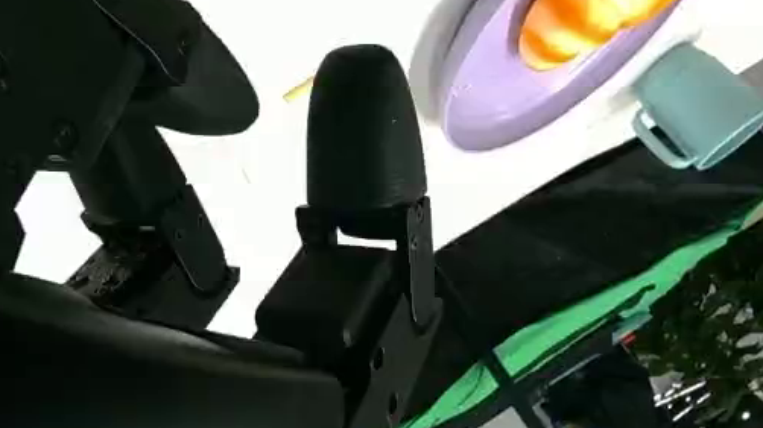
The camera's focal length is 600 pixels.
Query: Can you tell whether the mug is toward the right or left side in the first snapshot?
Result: Right.
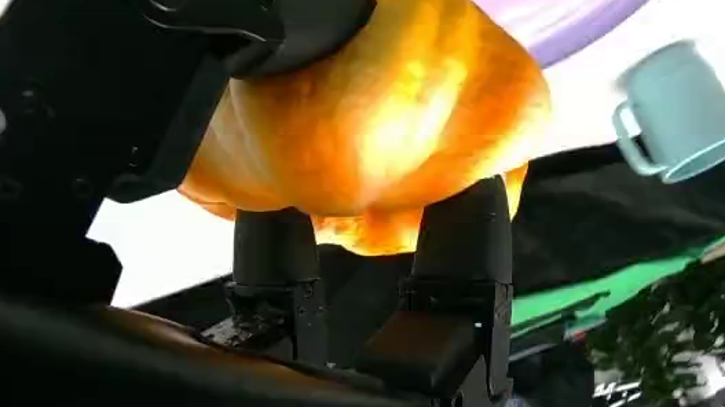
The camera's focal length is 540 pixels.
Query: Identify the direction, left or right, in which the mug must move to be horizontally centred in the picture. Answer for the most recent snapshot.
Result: Left.
